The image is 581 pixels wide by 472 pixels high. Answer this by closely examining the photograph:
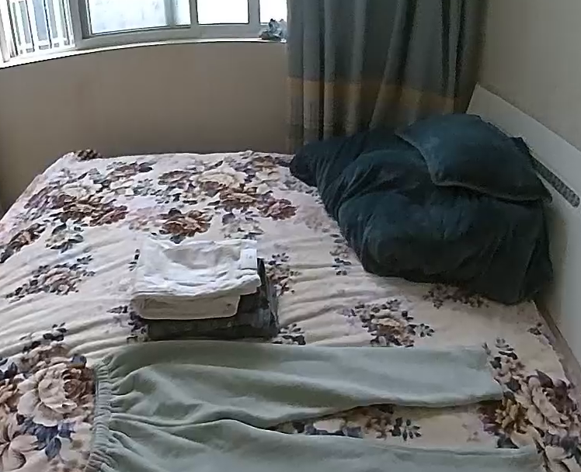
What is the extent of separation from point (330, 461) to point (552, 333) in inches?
35.87

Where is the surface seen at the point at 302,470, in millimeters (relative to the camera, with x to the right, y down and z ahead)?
(35, 432, 813)

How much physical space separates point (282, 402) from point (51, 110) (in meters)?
1.967

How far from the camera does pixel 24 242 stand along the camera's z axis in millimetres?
1450

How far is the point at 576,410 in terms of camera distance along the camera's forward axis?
3.393ft

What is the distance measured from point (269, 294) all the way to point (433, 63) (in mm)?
1522

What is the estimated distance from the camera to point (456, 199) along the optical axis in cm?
138.7

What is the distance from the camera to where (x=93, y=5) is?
2074mm

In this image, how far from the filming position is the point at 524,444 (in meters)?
0.914

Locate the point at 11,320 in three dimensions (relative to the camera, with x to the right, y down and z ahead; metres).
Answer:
(-0.744, 0.199, 1.100)

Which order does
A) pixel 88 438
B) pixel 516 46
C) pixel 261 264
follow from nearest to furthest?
1. pixel 88 438
2. pixel 261 264
3. pixel 516 46

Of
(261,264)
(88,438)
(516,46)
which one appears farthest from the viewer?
(516,46)

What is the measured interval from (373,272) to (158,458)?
85.7 centimetres

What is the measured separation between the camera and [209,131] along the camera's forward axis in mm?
2308

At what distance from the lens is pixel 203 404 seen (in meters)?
0.911

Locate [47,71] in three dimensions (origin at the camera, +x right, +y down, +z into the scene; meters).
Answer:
(-1.125, -0.893, 2.052)

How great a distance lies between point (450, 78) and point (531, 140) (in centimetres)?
60.3

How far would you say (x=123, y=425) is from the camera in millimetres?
832

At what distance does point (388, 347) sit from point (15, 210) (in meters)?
1.517

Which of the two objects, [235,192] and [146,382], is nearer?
[146,382]

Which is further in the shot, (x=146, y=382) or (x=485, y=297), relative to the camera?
(x=485, y=297)

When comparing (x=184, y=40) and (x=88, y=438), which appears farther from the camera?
(x=184, y=40)

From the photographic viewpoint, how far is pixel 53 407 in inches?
34.05
